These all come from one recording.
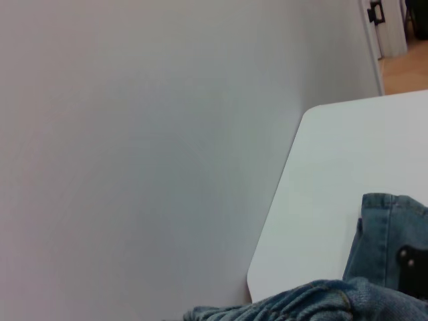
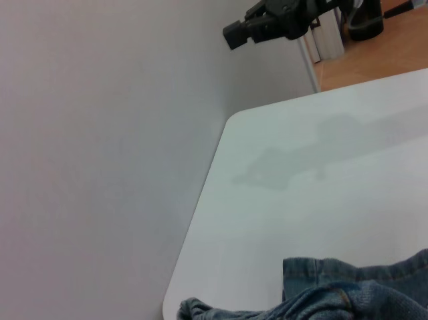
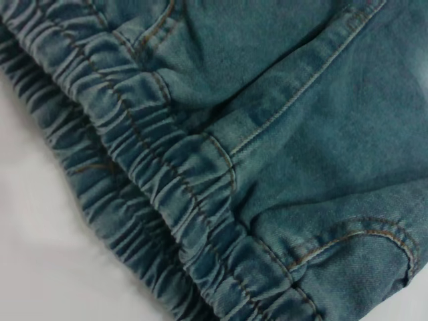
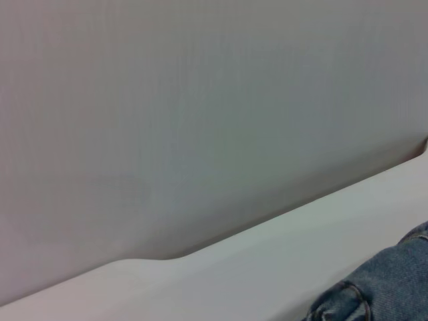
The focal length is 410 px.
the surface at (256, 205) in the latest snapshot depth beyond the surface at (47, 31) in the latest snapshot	7.1in
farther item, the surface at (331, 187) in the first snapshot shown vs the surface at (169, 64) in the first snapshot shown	The surface at (331, 187) in the first snapshot shown
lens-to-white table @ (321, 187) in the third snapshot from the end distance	20.0in
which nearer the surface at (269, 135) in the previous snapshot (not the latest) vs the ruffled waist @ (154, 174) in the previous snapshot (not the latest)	The ruffled waist @ (154, 174) in the previous snapshot (not the latest)
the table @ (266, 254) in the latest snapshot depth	13.7in
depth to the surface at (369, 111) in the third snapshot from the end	22.5in
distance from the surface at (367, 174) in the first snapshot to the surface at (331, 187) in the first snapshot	2.1in
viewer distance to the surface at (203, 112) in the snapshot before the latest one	9.0in
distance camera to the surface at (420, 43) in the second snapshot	68.8in
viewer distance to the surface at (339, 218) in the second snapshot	18.2in
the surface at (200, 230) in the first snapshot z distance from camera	18.2in
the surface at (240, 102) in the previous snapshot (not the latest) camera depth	9.3in
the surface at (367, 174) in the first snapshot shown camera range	22.9in
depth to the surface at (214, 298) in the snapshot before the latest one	8.2in
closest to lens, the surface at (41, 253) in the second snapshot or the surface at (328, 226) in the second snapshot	The surface at (41, 253) in the second snapshot
